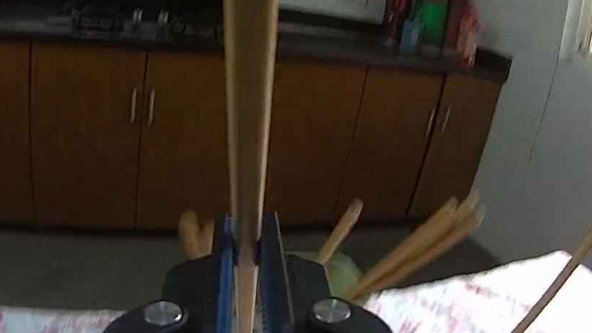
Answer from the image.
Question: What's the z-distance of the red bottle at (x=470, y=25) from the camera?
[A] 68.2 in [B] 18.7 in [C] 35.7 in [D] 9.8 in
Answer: A

